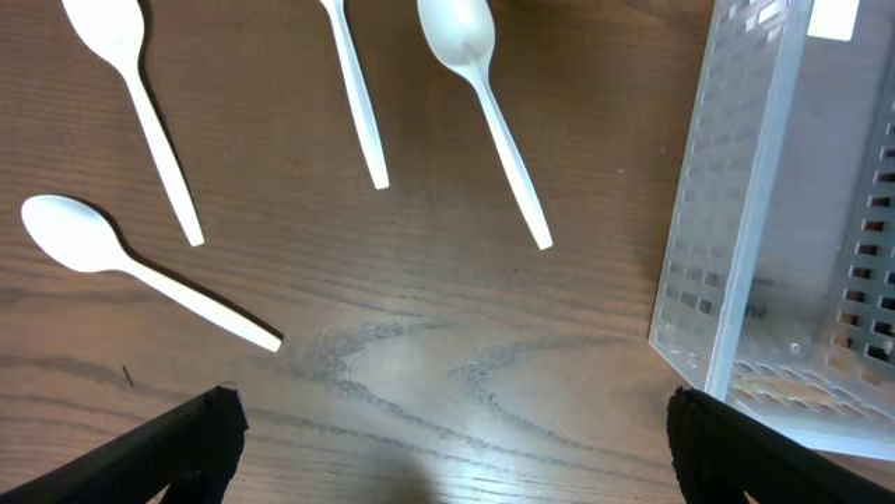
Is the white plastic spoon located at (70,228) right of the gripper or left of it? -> Left
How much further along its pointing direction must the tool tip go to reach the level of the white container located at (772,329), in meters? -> 0.16 m
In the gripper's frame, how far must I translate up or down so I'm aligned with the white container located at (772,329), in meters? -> Down: 0.09 m
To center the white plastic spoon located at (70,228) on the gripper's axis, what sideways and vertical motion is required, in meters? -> Left: 0.22 m and down: 0.03 m
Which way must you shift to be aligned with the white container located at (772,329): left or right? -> Right
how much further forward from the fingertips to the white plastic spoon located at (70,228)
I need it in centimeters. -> 17 cm
